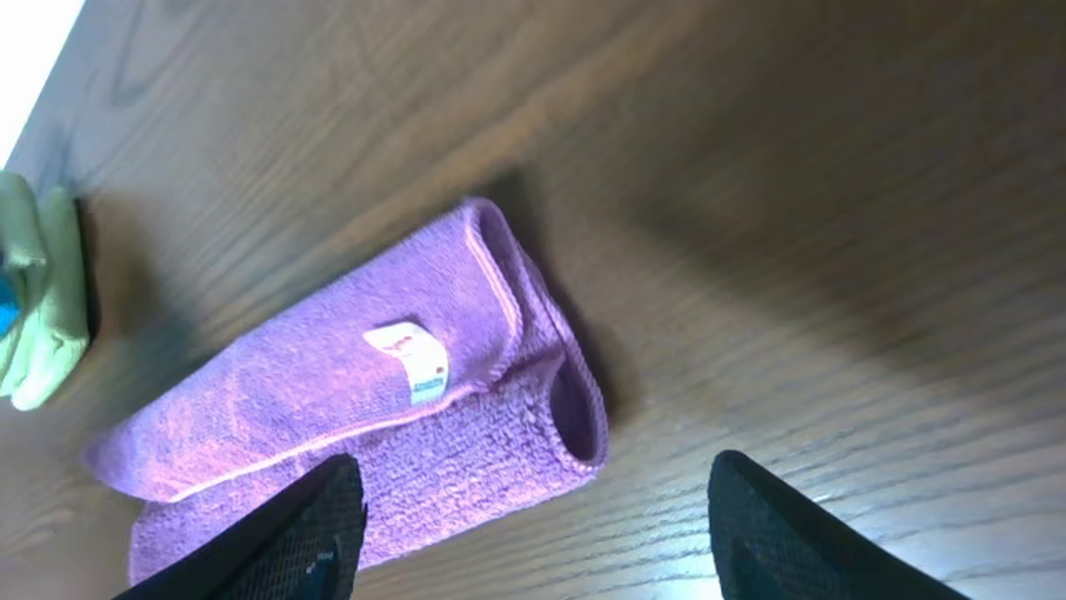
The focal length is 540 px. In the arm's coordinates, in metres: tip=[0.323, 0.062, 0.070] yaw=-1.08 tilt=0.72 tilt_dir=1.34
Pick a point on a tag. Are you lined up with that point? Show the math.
Tag: at (402, 340)
Spot straight below the gripper: (678, 417)
Offset right in the image ≈ -0.092 m
Offset up in the image ≈ 0.021 m
Image right, in the arm's axes = (cos(yaw), sin(yaw)) = (cos(-1.08), sin(-1.08)) = (0.471, -0.882)
Image up, in the arm's axes = (-sin(yaw), cos(yaw)) = (0.882, 0.471)
Move = offset right * image right + offset up * image up = -0.092 * (0.471, -0.882) + 0.021 * (0.882, 0.471) = (-0.025, 0.091) m
Goal = tip + move = (0.323, 0.062) + (-0.025, 0.091) = (0.298, 0.153) m
Length of the move = sqrt((-0.025)^2 + 0.091^2) = 0.094 m
Lined up (within 0.02 m)? 0.094 >= 0.02, so no
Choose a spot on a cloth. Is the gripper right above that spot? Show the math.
Cloth: at (45, 339)
Spot straight below the gripper: (678, 417)
Offset right in the image ≈ -0.446 m
Offset up in the image ≈ 0.008 m
Image right, in the arm's axes = (cos(yaw), sin(yaw)) = (cos(-1.08), sin(-1.08)) = (0.471, -0.882)
Image up, in the arm's axes = (-sin(yaw), cos(yaw)) = (0.882, 0.471)
Move = offset right * image right + offset up * image up = -0.446 * (0.471, -0.882) + 0.008 * (0.882, 0.471) = (-0.203, 0.397) m
Goal = tip + move = (0.323, 0.062) + (-0.203, 0.397) = (0.120, 0.459) m
Length of the move = sqrt((-0.203)^2 + 0.397^2) = 0.446 m
Lined up (within 0.02 m)? 0.446 >= 0.02, so no
